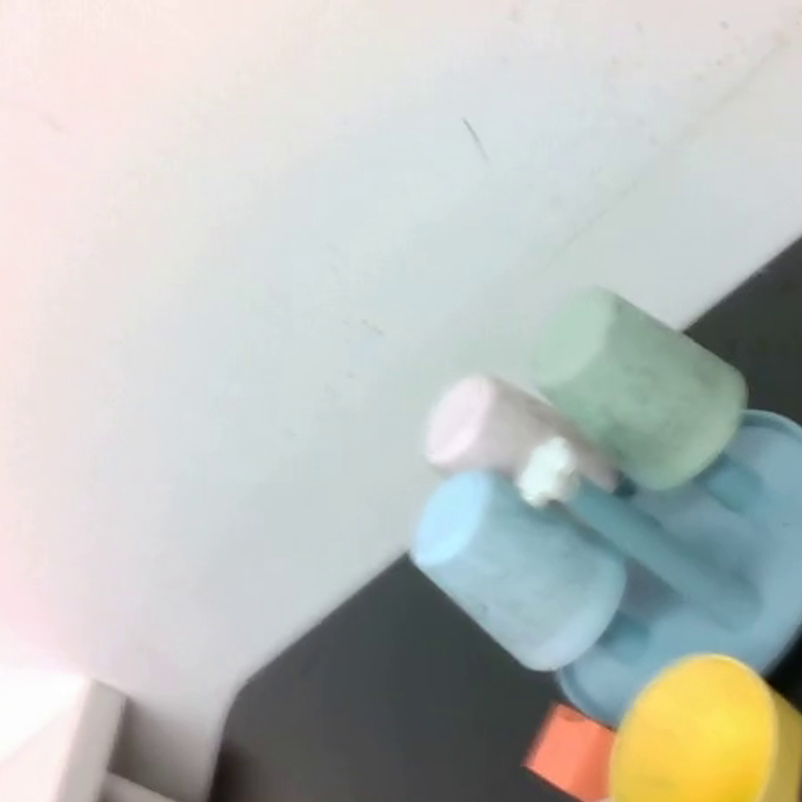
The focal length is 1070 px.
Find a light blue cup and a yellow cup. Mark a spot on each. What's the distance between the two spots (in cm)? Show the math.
Light blue cup: pixel (536, 577), depth ≈ 47.5 cm
Yellow cup: pixel (708, 749), depth ≈ 41.2 cm
Offset in the image plane ≈ 8.3 cm
Depth offset = 47.5 − 41.2 = 6.3 cm
Total distance = √(offset in the image plane² + depth offset²) = √(8.3² + 6.3²) = 10.4 cm
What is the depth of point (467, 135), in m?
0.610
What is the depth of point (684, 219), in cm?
64.7
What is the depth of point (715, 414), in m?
0.491
